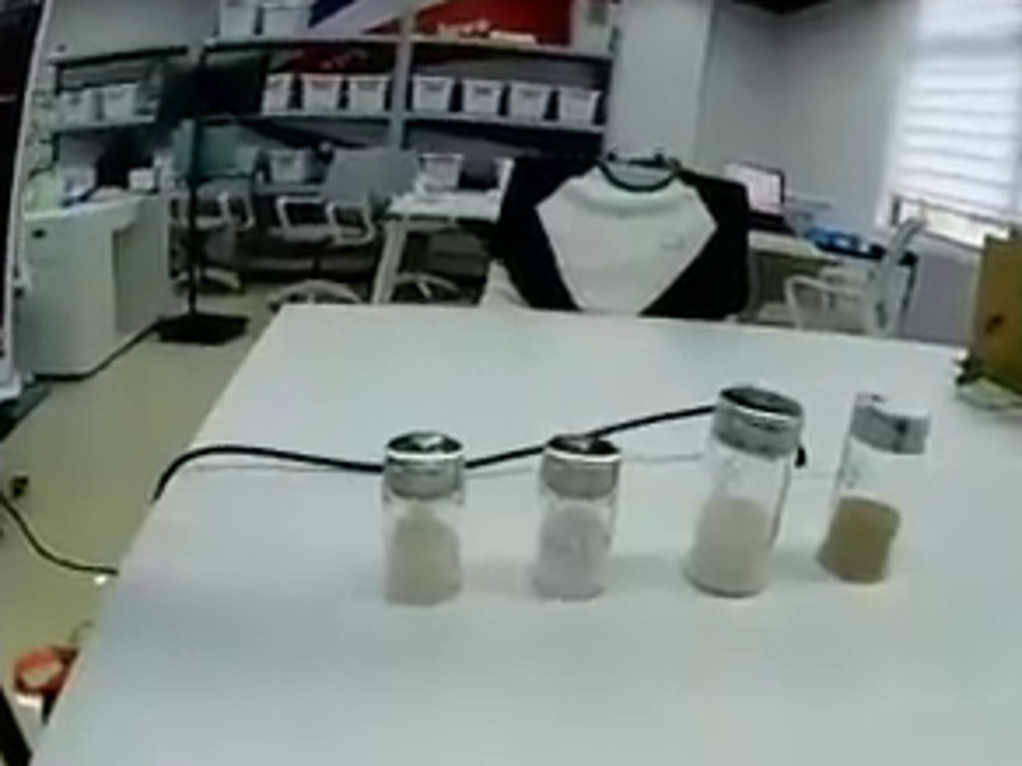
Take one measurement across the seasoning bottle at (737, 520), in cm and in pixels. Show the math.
Actual size ≈ 12.7 cm
Edge pixels: (723, 592), (763, 389)
Apparent size = sqrt((763 - 723)^2 + (592 - 389)^2) = 207 px
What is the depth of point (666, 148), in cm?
473.0
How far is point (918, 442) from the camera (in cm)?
44.6
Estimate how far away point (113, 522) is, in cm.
174.0
